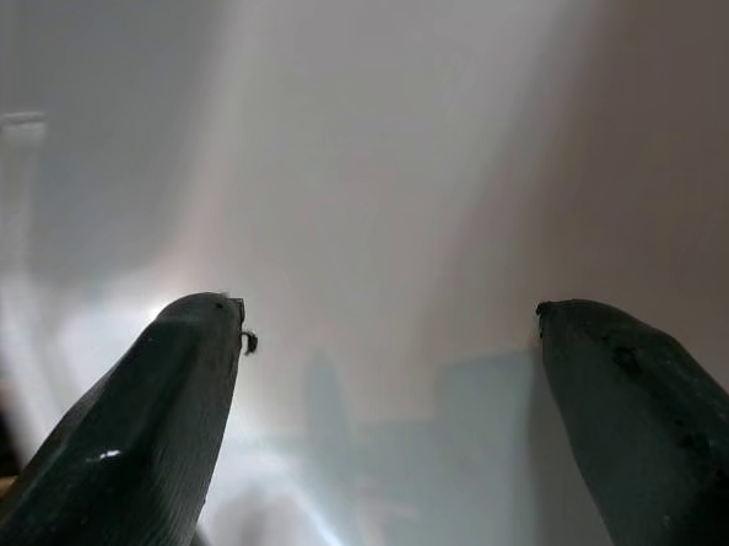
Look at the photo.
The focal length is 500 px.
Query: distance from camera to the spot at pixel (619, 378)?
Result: 0.071 m
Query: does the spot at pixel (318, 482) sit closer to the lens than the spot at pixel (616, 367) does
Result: nope
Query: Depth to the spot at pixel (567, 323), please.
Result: 0.089 m
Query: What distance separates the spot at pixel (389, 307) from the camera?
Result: 0.129 m
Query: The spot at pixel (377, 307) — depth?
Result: 0.131 m
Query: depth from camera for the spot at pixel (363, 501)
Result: 0.134 m
